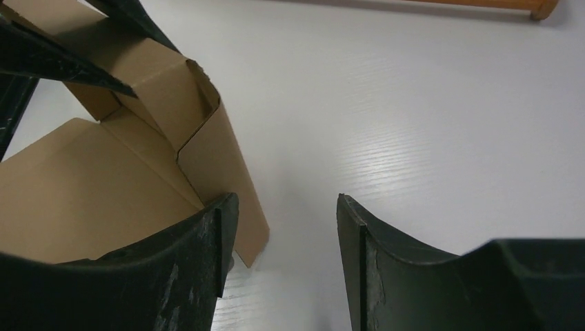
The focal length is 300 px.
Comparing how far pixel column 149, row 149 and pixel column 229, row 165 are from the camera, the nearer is pixel column 229, row 165.
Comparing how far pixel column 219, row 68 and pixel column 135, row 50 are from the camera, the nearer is pixel column 135, row 50.
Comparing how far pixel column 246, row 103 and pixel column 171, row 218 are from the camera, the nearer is pixel column 171, row 218.
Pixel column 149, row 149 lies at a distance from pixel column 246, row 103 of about 10.1 centimetres.
